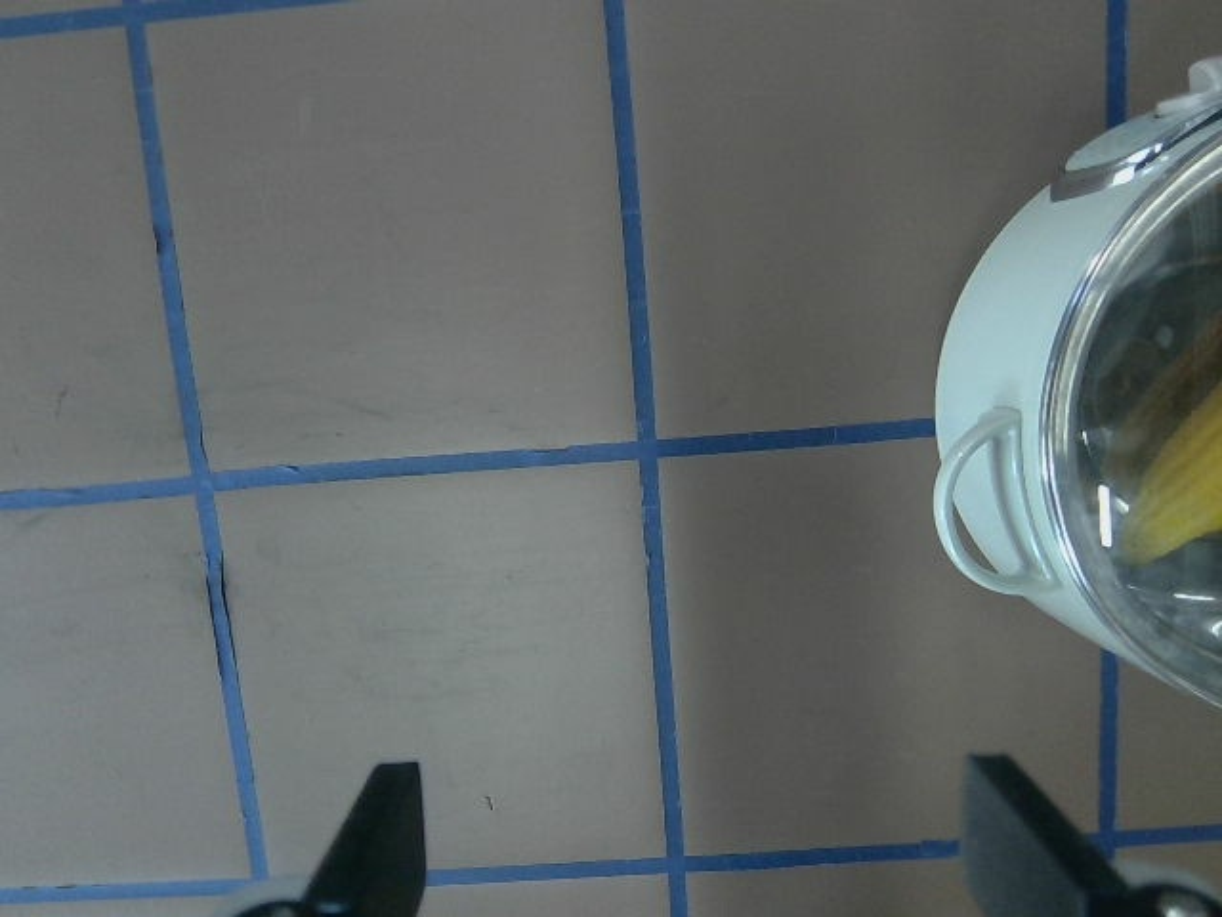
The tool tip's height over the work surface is 31 cm.
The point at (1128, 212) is 14 cm above the work surface.
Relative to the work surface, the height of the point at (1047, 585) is 12 cm.
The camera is 46 cm above the work surface.
